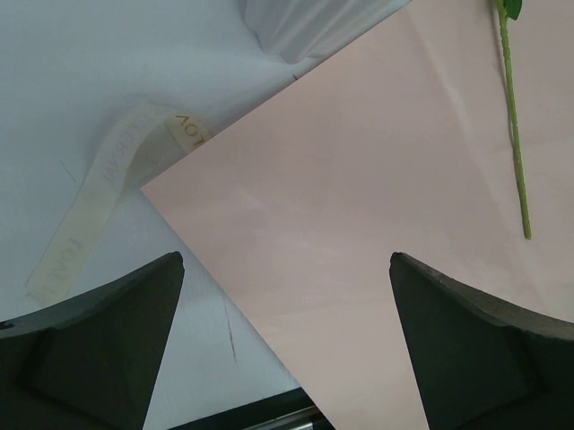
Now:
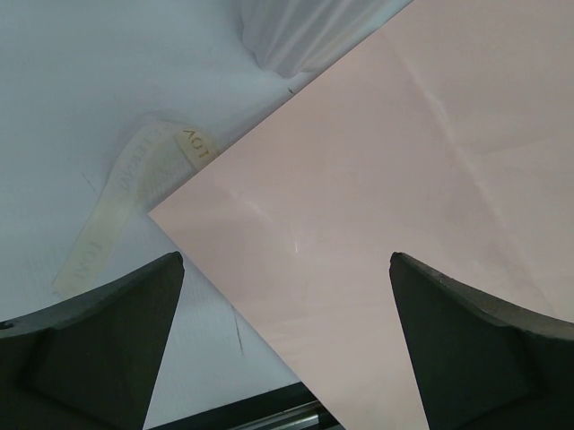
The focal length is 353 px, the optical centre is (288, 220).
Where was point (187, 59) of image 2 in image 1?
[182, 36]
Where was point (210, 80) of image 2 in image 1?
[207, 61]
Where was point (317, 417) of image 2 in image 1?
[311, 425]
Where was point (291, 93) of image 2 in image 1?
[295, 78]
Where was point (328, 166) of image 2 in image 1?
[333, 160]
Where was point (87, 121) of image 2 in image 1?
[66, 102]
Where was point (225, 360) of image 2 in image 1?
[217, 366]
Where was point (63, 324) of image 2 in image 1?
on the gripper
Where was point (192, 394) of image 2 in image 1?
[180, 402]
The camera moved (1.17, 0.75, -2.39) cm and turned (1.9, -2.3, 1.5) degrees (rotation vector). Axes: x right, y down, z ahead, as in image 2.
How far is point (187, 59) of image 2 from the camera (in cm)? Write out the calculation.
In image 1: (182, 36)
Lens distortion: small
Corrected for the turn = (182, 36) rotated by (-1.9, 2.3, -1.5) degrees = (194, 55)
Disparity in x = 194 - 187 = 7 px, too small to triangulate
Depth by eye: about 28.5 cm
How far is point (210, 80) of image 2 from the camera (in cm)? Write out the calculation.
In image 1: (207, 61)
Lens distortion: small
Corrected for the turn = (207, 61) rotated by (-1.9, 2.3, -1.5) degrees = (219, 78)
Disparity in x = 219 - 210 = 9 px, too small to triangulate
Depth by eye: about 29.1 cm
